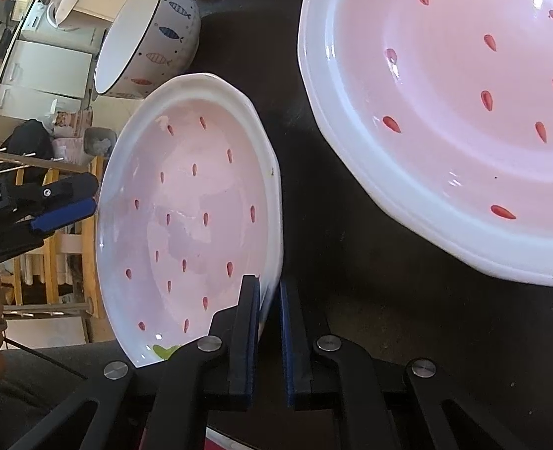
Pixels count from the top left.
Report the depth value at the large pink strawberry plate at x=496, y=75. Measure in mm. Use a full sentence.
Measured from the camera, the large pink strawberry plate at x=496, y=75 is 90 mm away.
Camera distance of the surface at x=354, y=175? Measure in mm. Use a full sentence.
The estimated depth of the surface at x=354, y=175 from the camera is 101 mm.
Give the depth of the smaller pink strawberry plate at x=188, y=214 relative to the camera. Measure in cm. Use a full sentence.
The z-distance from the camera to the smaller pink strawberry plate at x=188, y=214 is 20.0 cm.
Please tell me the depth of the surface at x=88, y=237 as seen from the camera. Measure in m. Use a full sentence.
The camera is separated from the surface at x=88, y=237 by 1.235 m.
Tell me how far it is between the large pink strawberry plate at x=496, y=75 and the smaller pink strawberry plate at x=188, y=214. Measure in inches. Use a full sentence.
In the real scene, the large pink strawberry plate at x=496, y=75 and the smaller pink strawberry plate at x=188, y=214 are separated by 7.6 in, point to point.
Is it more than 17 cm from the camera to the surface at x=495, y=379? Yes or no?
no
